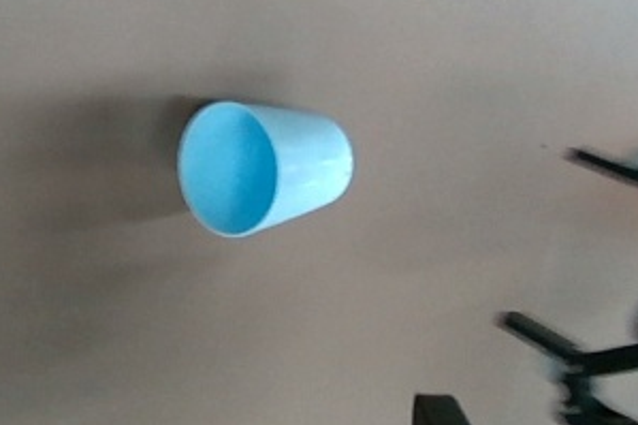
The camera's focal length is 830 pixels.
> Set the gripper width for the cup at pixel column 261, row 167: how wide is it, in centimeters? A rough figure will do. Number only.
6
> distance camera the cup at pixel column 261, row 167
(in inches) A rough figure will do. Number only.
17
